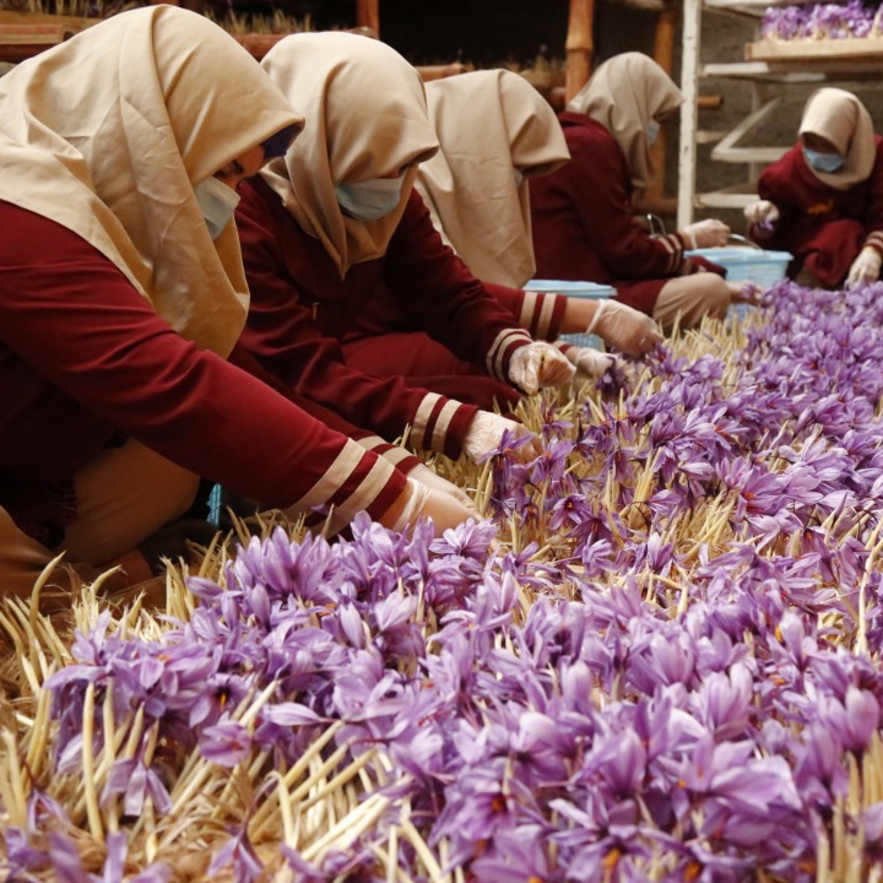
[request] Could you estimate how far the white latex glove seen at x=426, y=507 is from the camera?
[reply] 7.0ft
[request] How far back from the lens is the woman in maroon uniform seen at x=374, y=264?
[reply] 8.9ft
[request] Pick the farther one: the blue plastic container seen at x=748, y=264 or the spot at x=294, y=276.
[reply] The blue plastic container seen at x=748, y=264
[request] When you look at this picture and think about how far things are from the camera, which would you say is nearer, the spot at x=239, y=700 or the spot at x=19, y=411?
[reply] The spot at x=239, y=700
